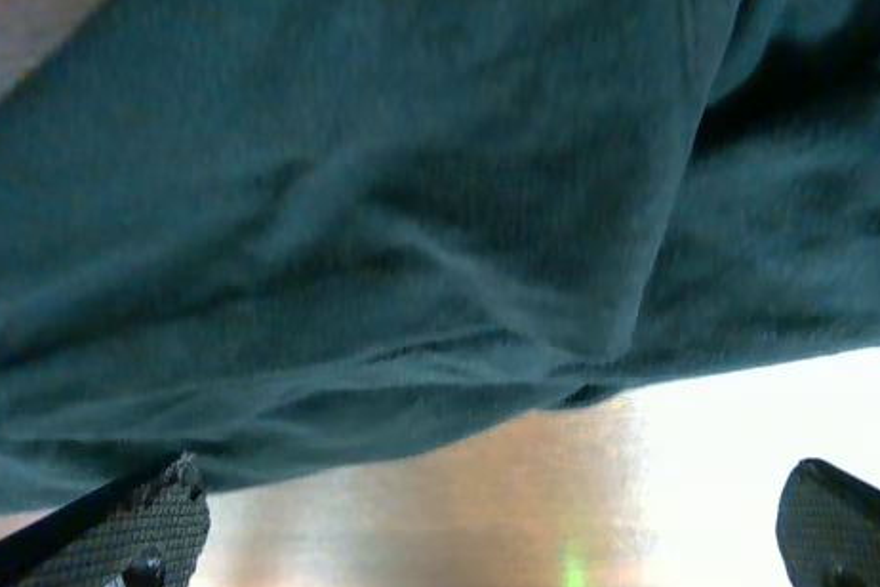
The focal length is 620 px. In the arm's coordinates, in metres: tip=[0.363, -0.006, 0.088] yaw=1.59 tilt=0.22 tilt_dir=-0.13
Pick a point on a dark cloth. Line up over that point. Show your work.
Dark cloth: at (435, 176)
Where the gripper would land: (504, 190)
Offset right in the image ~ -0.019 m
Offset up in the image ~ 0.002 m
Image right, in the arm's axes = (cos(yaw), sin(yaw)) = (cos(1.59), sin(1.59)) = (-0.019, 1.000)
Image up, in the arm's axes = (-sin(yaw), cos(yaw)) = (-1.000, -0.019)
Move = offset right * image right + offset up * image up = -0.019 * (-0.019, 1.000) + 0.002 * (-1.000, -0.019) = (-0.002, -0.019) m
Goal = tip + move = (0.363, -0.006) + (-0.002, -0.019) = (0.361, -0.025) m
Distance to move = sqrt((-0.002)**2 + (-0.019)**2) = 0.019 m
Lined up already (within 0.02 m)? 0.019 < 0.02, so yes
